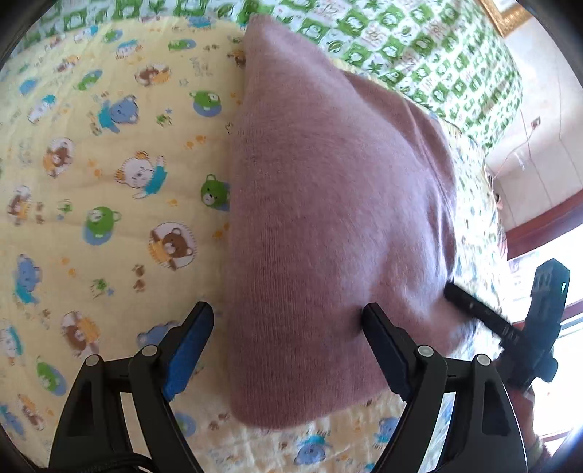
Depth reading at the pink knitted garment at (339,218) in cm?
11.1 cm
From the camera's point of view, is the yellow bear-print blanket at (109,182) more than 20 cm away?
No
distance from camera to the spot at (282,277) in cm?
10.0 cm
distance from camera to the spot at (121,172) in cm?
11.0 cm
